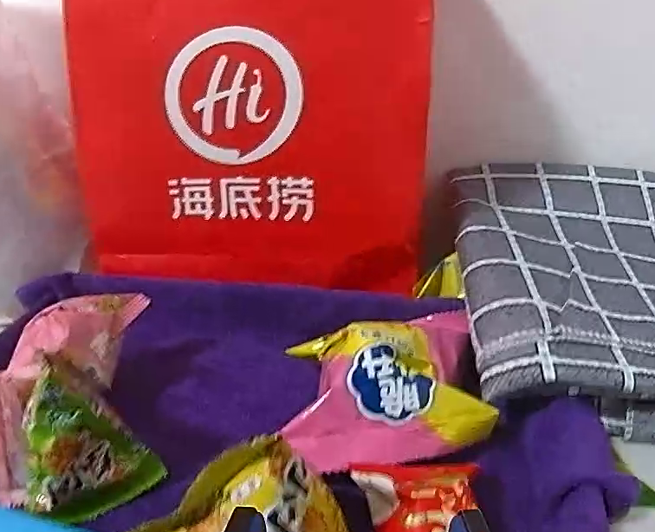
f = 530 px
**Question:** Looking at this photo, would you say point 221,42 is nearer to the camera than point 445,103?
a) No
b) Yes
**Answer:** b

**Question:** Which of these two is further from the camera: point 427,88, point 62,527?
a) point 62,527
b) point 427,88
**Answer:** b

**Question:** Not the pixel distance, the real one: how far is point 445,103 from point 427,88?
a) 2.2 inches
b) 4.6 inches
**Answer:** b

**Question:** What distance is point 187,415 from the camera at?
a) 10.4 inches
b) 6.5 inches
**Answer:** a

**Question:** Next: point 132,300 or point 344,386, which is closer to the camera?
a) point 344,386
b) point 132,300
**Answer:** a

**Question:** Estimate the true distance between point 187,415 and point 221,42.
a) 16.7 inches
b) 8.2 inches
**Answer:** b

**Question:** Tell me the distance between point 132,300 and point 62,527.
a) 13.3 inches
b) 3.3 inches
c) 26.4 inches
d) 6.7 inches
**Answer:** d

